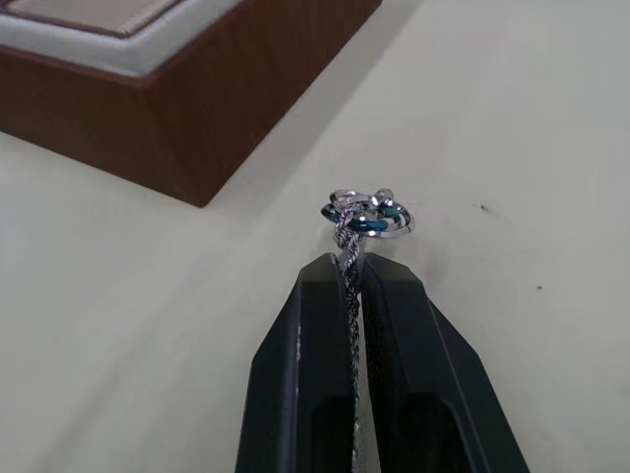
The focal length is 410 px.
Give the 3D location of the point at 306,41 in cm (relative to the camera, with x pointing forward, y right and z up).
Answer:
(17.1, -0.4, 8.3)

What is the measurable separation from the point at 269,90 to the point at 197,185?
50mm

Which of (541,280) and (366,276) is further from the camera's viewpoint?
(541,280)

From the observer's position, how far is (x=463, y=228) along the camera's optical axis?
0.419 ft

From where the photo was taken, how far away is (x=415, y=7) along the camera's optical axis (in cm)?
22.9

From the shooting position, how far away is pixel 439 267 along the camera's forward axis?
0.119 m

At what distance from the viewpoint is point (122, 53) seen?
109 mm

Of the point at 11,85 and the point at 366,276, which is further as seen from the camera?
the point at 11,85

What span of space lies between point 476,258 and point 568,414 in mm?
46

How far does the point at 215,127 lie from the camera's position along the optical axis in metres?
0.137

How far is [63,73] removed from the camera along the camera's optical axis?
0.125 meters

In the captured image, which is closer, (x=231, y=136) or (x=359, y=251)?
(x=359, y=251)

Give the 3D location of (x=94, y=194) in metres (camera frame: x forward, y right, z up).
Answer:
(0.157, -0.086, 0.016)

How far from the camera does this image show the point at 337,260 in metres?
0.097

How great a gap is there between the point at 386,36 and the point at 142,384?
0.198 metres

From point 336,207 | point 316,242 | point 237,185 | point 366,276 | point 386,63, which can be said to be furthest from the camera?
point 386,63

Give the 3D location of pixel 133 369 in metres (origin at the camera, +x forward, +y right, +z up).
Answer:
(0.110, -0.050, -0.036)

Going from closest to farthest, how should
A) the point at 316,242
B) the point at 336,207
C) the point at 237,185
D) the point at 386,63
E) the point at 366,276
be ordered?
the point at 366,276
the point at 336,207
the point at 316,242
the point at 237,185
the point at 386,63

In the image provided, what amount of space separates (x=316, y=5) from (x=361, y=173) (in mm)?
78

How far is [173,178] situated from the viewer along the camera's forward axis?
0.456ft

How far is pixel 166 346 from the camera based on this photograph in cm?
11.4

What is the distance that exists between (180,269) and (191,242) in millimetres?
11

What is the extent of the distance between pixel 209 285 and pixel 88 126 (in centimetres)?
7.4
